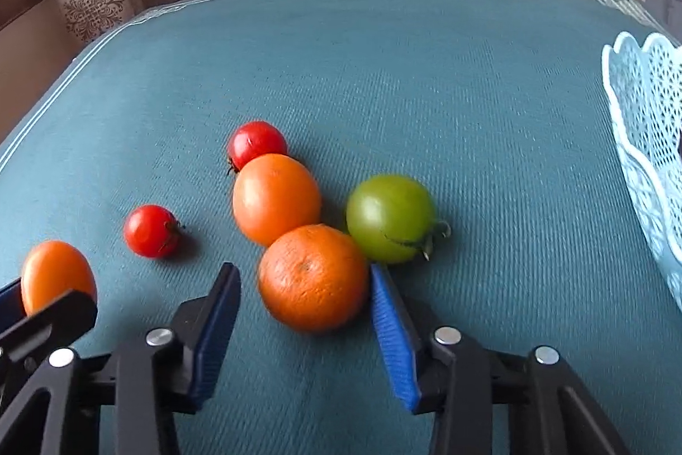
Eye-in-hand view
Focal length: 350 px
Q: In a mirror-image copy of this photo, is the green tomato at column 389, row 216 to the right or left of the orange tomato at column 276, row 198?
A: Left
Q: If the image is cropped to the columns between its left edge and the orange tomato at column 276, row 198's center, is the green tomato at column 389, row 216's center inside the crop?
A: No
